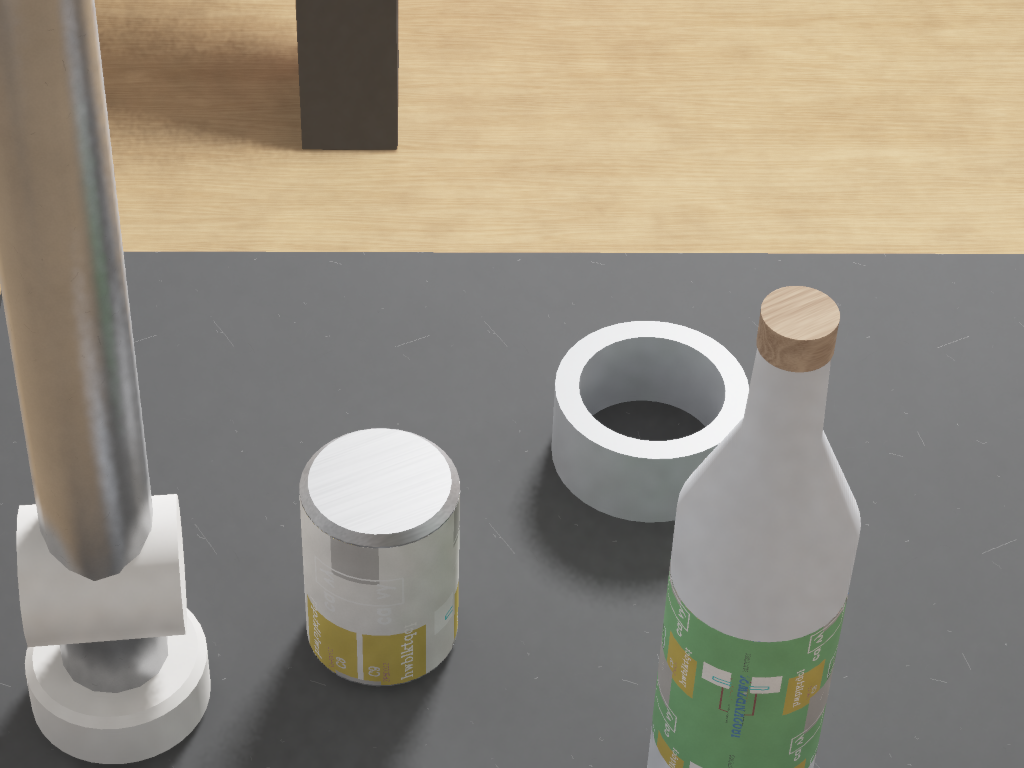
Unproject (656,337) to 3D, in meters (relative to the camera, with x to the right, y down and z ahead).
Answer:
(0.076, -0.025, 1.249)

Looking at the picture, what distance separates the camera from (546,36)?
269.5 cm

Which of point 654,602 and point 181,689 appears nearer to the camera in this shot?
point 181,689

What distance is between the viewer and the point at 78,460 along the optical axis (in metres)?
0.99

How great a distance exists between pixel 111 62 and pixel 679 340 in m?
1.53

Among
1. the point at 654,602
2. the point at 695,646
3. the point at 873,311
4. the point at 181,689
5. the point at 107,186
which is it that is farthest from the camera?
the point at 873,311

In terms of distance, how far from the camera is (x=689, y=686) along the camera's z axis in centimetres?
101.5

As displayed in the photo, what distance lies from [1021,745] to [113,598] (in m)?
0.43

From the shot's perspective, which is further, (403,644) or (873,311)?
(873,311)

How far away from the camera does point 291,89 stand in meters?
2.61

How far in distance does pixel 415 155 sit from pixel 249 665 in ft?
4.74

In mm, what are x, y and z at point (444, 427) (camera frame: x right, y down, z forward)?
(-36, 23, 1265)

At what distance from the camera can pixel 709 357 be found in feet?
4.07

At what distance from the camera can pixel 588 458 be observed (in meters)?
1.21

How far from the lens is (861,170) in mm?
2542

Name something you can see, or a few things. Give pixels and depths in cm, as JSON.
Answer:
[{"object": "bottle", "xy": [760, 564], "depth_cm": 94.7}]

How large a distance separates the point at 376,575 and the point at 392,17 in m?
1.42

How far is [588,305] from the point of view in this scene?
4.380 ft
